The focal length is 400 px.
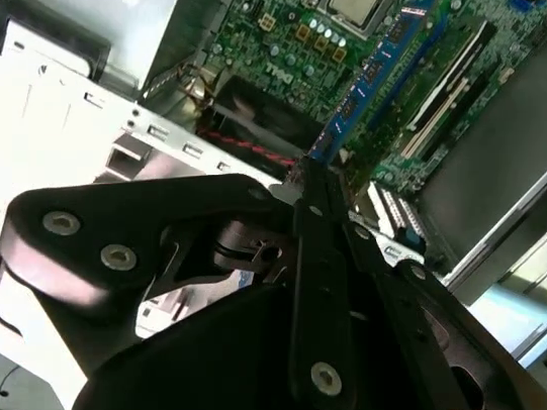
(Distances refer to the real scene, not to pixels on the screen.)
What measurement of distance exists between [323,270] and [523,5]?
0.347 meters

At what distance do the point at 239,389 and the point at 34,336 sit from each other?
0.139 feet

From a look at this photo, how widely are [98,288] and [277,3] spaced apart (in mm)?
327

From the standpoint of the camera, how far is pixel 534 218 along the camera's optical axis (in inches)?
9.67

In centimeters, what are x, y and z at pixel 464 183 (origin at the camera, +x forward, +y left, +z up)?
(33.9, -16.4, 1.9)

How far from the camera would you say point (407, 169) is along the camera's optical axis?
0.400 meters

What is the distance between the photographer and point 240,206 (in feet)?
0.367

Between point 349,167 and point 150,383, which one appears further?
point 349,167

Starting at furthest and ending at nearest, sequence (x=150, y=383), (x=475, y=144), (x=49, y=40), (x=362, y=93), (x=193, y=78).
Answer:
(x=475, y=144) > (x=193, y=78) > (x=49, y=40) > (x=362, y=93) > (x=150, y=383)

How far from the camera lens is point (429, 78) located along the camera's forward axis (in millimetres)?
306

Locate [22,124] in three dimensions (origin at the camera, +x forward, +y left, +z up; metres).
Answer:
(0.413, 0.255, 0.082)

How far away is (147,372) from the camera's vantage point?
6.1 cm

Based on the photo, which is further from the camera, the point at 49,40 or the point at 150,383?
the point at 49,40

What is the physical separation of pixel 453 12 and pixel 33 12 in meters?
0.308

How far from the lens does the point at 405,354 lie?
7.8 centimetres

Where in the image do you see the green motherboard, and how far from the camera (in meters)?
(297, 42), 0.350 meters

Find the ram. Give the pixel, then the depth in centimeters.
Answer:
[352,108], 17.6 centimeters

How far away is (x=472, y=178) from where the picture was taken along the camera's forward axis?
33.0 centimetres

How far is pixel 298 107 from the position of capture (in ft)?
1.240
